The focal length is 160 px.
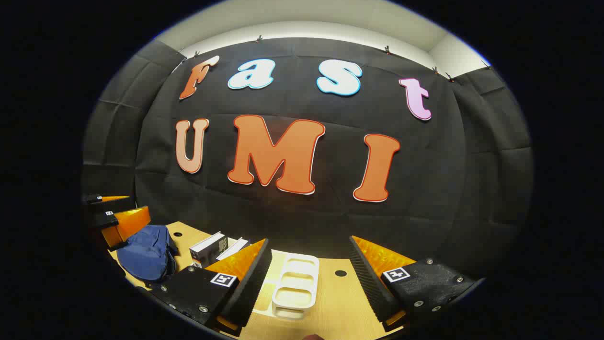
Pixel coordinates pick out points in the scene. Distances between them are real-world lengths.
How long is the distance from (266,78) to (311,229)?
76.2 centimetres

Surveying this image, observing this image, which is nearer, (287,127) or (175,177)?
(287,127)

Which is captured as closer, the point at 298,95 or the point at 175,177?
the point at 298,95

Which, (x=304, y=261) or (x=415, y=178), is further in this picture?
(x=415, y=178)

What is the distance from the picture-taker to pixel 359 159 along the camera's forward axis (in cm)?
54.2

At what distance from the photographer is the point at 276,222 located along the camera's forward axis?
23.82 inches

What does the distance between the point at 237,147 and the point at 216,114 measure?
21.8cm

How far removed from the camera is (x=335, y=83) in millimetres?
542

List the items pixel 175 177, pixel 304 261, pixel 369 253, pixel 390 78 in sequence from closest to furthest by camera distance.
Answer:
pixel 369 253 → pixel 304 261 → pixel 390 78 → pixel 175 177

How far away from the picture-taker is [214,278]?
59mm

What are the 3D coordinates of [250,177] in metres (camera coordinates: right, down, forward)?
(-0.199, 0.033, 0.576)

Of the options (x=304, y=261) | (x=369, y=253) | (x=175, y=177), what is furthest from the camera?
(x=175, y=177)

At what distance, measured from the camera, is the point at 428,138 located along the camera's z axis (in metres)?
0.521

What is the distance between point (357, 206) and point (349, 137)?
0.980ft

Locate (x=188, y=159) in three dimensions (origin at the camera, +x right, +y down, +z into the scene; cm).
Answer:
(-55.9, -6.4, 61.3)

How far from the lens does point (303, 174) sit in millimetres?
555

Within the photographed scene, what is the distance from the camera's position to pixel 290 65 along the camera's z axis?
0.541m

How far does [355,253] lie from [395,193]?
1.790 feet

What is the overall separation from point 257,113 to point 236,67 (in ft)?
1.191

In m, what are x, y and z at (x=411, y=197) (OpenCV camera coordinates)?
(0.470, 0.130, 0.534)

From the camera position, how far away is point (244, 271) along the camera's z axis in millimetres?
81

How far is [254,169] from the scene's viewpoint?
1.873 feet

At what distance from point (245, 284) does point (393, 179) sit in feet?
2.042
